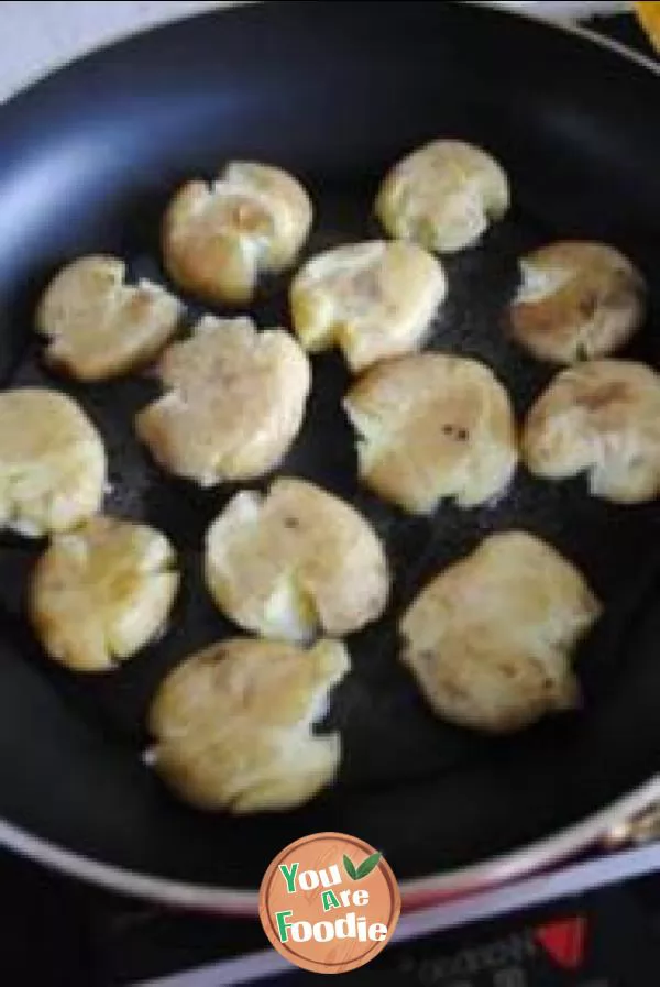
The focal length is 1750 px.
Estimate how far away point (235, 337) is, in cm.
59.2
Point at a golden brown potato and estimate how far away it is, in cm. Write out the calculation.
Position in the image: (499, 635)
Edges: (444, 716), (554, 551)
Apparent span = sqrt((554 - 444)^2 + (716 - 551)^2) = 198 px
Physical span: about 6.0 cm
Depth = focal length * physical span / apparent span = 1750 * 6.0 / 198 = 53.0 cm
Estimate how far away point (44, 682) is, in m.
0.540
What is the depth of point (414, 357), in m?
0.593
